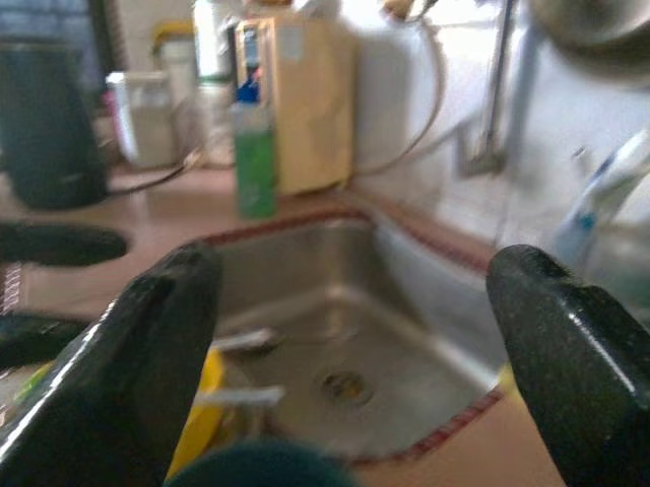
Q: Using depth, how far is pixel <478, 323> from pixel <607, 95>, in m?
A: 0.291 m
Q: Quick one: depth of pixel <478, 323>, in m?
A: 0.517 m
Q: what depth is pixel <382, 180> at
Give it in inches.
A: 29.3 in
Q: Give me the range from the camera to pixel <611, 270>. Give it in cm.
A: 35.0 cm
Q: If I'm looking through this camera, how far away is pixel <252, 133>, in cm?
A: 59.3 cm
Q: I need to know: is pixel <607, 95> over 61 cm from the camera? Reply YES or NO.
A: NO
